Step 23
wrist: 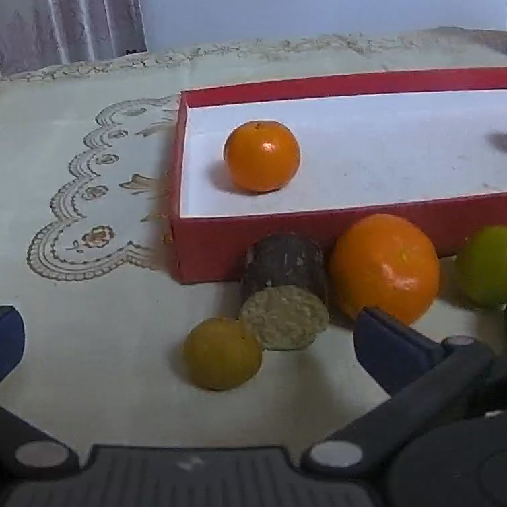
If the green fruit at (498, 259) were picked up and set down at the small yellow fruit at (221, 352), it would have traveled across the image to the left.
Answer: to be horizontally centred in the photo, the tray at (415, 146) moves left.
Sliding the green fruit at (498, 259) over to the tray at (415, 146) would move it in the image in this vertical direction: up.
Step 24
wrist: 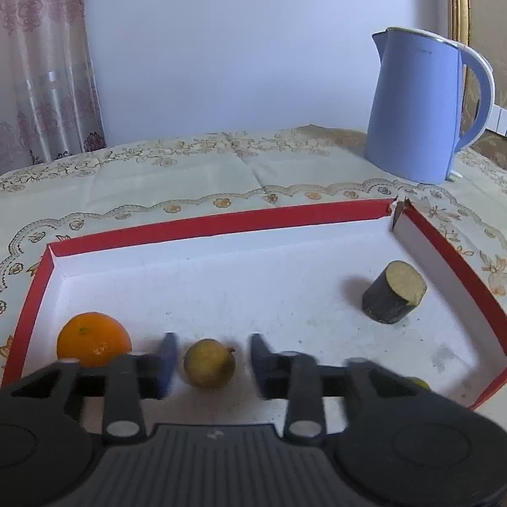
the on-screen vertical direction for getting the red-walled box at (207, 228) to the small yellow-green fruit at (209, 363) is down
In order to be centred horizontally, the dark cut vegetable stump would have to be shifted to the left.
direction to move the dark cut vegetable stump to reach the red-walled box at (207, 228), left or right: left
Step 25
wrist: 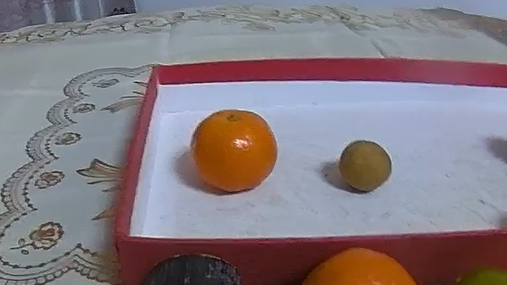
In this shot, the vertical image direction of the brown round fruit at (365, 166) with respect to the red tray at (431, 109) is down.
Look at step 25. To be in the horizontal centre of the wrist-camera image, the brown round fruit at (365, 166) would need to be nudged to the left.
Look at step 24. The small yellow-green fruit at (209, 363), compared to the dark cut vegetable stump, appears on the left side in the image.
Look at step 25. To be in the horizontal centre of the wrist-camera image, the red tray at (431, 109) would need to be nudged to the left.
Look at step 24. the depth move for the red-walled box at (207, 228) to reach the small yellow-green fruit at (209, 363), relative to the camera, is closer
